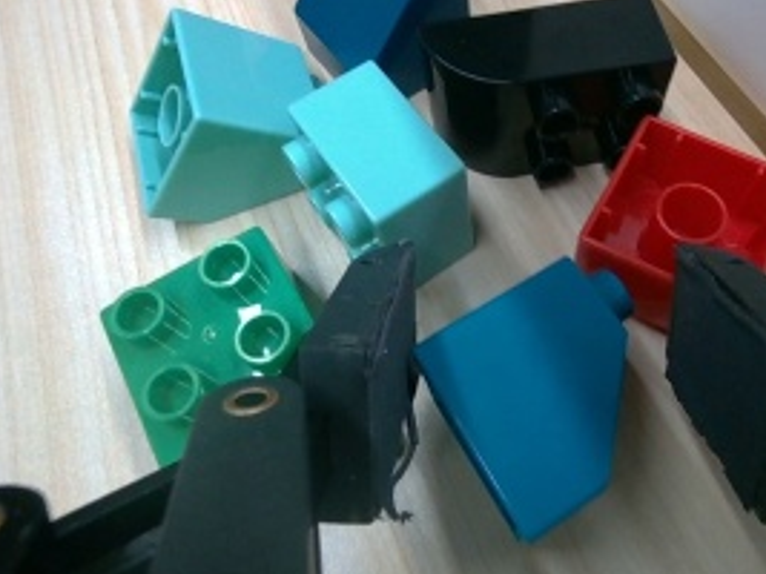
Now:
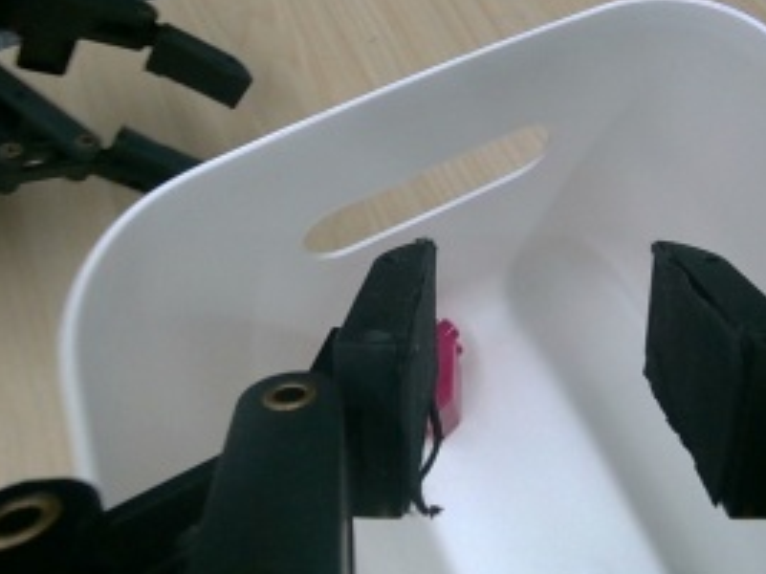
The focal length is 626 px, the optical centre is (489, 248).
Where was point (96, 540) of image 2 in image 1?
on the gripper
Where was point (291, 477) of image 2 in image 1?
on the gripper
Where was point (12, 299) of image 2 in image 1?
out of view
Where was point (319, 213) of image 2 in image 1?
out of view
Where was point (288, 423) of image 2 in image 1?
on the gripper
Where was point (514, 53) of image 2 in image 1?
out of view
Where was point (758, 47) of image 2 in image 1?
out of view
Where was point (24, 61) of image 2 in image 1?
out of view
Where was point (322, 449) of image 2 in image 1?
on the gripper
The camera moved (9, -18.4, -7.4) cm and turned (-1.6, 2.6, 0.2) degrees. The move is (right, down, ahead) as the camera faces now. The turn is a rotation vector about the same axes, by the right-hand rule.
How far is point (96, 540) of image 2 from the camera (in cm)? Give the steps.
Same point in image 1: it moves with the camera, so can't triangulate
Depth ≈ 5.5 cm
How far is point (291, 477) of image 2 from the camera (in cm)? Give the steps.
Same point in image 1: it moves with the camera, so can't triangulate
Depth ≈ 5.6 cm
